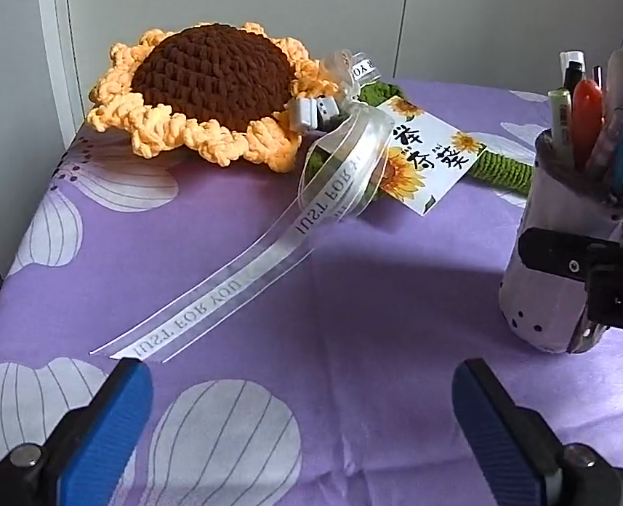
The photo places the spot at pixel x=501, y=83 at a depth of 75 cm.
The estimated depth of the pouch at x=558, y=310 from the camera is 19 cm.
The scene depth at the spot at pixel x=531, y=247 is 19 cm.
The estimated depth of the spot at pixel x=272, y=33 from the camera is 63 cm.
From the viewpoint of this photo, the spot at pixel x=403, y=172 is 30 cm away.
The camera is separated from the spot at pixel x=116, y=278 by 24 cm.
The spot at pixel x=206, y=249 sits 26 cm from the camera.
In camera coordinates, the spot at pixel x=382, y=417 has a depth of 19 cm.
